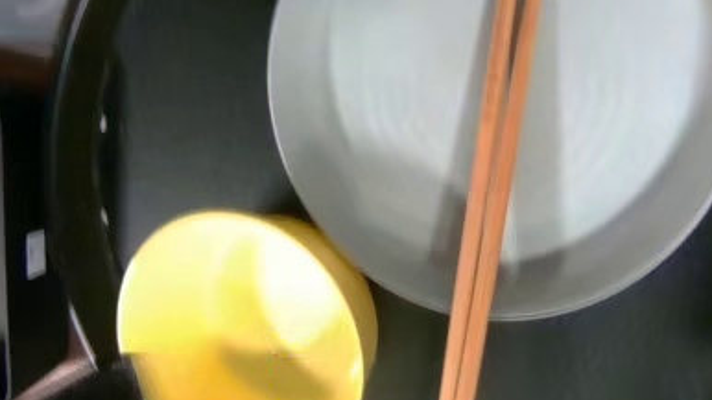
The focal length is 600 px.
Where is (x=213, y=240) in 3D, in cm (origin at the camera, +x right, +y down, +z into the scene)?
(-6.3, 1.8, 27.9)

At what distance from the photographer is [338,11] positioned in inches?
10.35

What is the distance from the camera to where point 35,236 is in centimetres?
33.3

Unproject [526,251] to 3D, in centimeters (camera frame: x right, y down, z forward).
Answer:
(7.2, 2.2, 24.8)

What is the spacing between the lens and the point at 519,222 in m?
0.25

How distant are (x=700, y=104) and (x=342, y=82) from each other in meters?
0.15

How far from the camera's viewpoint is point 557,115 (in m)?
0.23

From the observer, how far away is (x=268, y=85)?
28.8 centimetres

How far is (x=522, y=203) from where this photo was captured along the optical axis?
245 millimetres

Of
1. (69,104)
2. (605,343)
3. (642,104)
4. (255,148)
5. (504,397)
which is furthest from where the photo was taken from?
(69,104)

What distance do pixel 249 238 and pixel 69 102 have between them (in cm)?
12.0

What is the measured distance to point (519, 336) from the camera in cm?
25.9

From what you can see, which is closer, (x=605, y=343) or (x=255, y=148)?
(x=605, y=343)

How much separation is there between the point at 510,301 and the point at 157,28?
0.22 m

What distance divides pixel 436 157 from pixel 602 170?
0.227ft

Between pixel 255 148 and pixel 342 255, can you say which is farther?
pixel 255 148

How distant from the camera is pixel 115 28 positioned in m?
0.31

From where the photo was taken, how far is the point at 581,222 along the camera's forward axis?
0.24 m

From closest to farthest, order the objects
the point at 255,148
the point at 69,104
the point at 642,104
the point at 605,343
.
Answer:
the point at 642,104
the point at 605,343
the point at 255,148
the point at 69,104

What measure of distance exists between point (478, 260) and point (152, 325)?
0.16m

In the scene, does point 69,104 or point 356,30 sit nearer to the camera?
point 356,30

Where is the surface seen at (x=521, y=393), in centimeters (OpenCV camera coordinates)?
(7.4, 8.6, 26.3)

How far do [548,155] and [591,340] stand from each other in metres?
0.08
